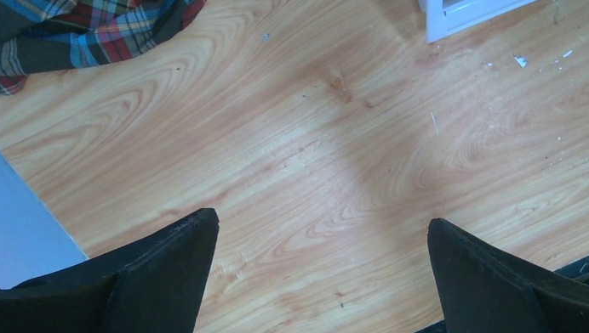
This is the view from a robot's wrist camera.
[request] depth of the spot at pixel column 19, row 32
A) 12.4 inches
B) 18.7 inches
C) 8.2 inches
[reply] A) 12.4 inches
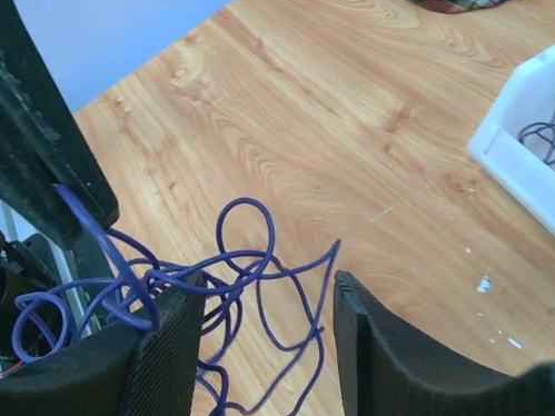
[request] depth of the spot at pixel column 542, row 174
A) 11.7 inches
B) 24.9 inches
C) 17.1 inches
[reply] A) 11.7 inches
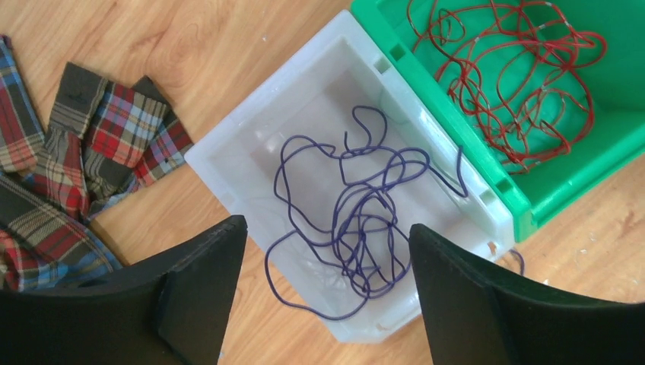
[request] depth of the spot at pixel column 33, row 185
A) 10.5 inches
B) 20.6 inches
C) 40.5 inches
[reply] A) 10.5 inches
